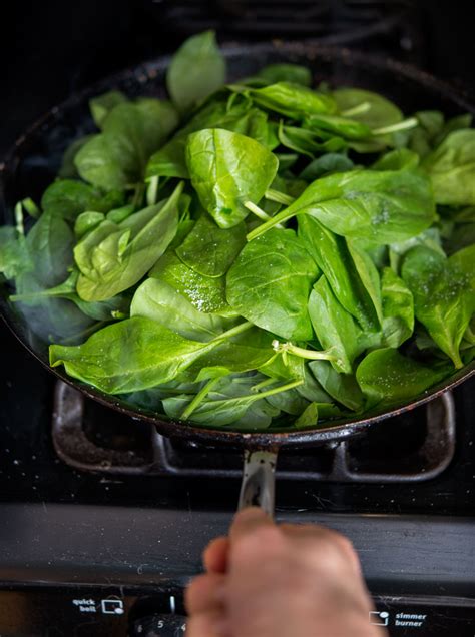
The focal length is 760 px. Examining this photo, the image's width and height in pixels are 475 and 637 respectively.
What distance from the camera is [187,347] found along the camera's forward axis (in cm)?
54

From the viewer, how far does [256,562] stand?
0.29 m

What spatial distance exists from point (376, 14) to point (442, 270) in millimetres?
488

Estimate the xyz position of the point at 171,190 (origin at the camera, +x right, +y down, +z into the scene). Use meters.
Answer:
(-0.06, -0.11, 0.66)

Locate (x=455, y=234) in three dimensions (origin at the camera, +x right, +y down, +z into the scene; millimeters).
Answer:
(193, -74, 671)

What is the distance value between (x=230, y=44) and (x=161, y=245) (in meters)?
0.32

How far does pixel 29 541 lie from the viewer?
1.77ft

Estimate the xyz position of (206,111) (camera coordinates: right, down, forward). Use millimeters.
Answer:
(-27, -182, 666)

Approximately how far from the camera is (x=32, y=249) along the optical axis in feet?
2.10

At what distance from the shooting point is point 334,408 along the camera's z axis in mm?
559

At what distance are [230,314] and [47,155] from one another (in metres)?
0.29

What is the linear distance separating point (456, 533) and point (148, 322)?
27cm

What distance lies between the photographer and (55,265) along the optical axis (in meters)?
0.64

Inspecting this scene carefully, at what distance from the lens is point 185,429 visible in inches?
19.8

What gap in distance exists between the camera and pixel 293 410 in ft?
1.85

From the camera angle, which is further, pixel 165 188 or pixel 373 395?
pixel 165 188

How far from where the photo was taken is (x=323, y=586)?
0.28 m

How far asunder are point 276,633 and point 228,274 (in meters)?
0.32

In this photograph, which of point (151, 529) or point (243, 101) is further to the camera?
point (243, 101)

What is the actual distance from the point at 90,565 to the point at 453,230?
416mm

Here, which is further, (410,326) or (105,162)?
(105,162)
